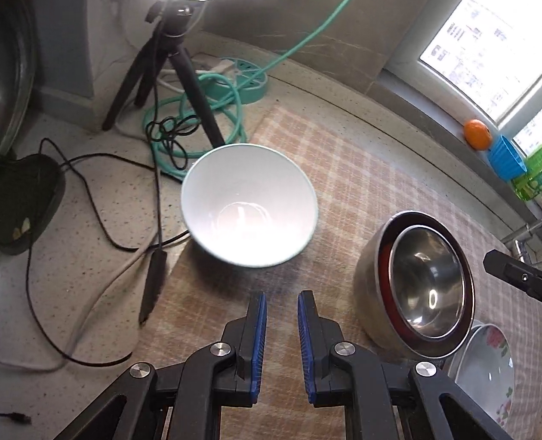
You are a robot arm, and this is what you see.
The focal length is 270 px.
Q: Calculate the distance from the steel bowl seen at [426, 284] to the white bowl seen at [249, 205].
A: 20.2 centimeters
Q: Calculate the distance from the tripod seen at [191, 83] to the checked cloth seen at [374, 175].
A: 27.3 centimeters
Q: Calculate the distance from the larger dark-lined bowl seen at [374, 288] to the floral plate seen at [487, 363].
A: 25.0 centimeters
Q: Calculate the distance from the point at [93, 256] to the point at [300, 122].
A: 31.7 centimeters
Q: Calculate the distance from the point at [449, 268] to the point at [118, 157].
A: 40.7 centimeters
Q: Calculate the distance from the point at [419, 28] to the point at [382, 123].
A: 24.9 centimeters
